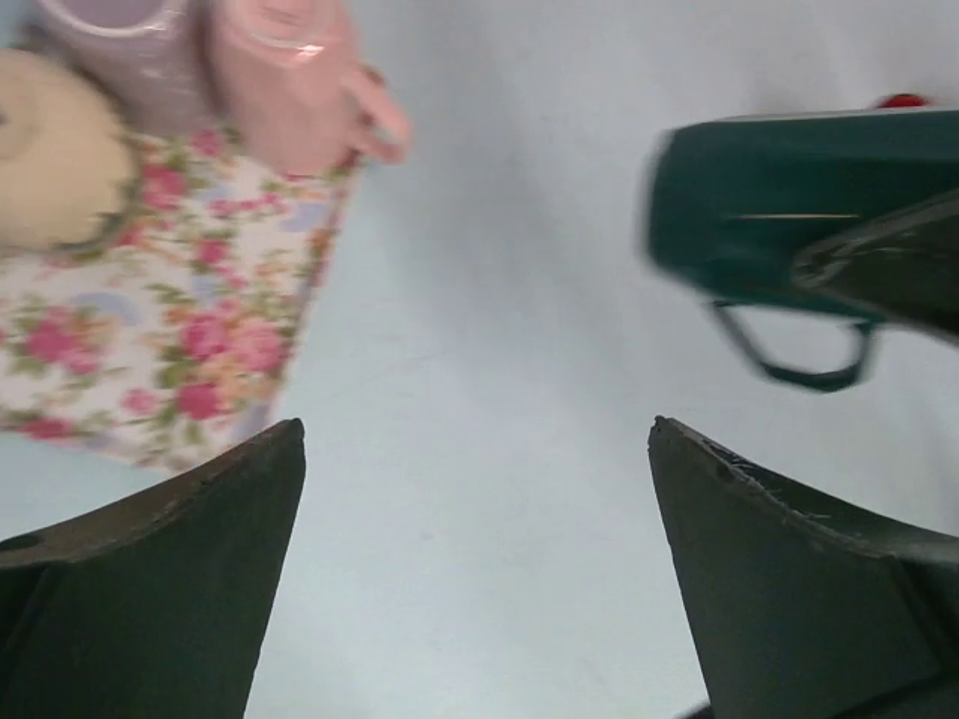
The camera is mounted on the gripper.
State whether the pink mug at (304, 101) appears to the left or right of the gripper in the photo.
left
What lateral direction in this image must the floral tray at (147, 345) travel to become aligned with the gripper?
right
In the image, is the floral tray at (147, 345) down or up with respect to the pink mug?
down
